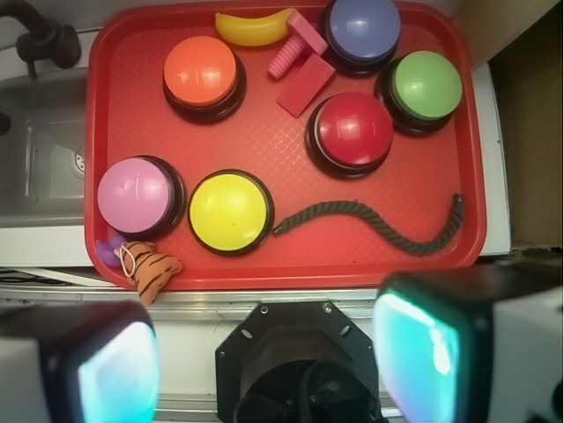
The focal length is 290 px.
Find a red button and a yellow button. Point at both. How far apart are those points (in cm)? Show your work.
Red button: pixel (354, 129), depth ≈ 27.1 cm
Yellow button: pixel (231, 211), depth ≈ 26.4 cm
Difference across the image ≈ 13.9 cm
Depth difference = 27.1 − 26.4 = 0.7 cm
Distance = √(difference across the image² + depth difference²) = √(13.9² + 0.7²) = 13.9 cm
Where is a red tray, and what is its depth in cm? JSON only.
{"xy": [264, 142], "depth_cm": 30.3}
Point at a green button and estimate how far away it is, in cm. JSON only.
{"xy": [427, 86], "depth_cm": 27.4}
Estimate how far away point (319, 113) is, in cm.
27.8
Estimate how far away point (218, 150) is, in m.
0.30
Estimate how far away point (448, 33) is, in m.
0.30
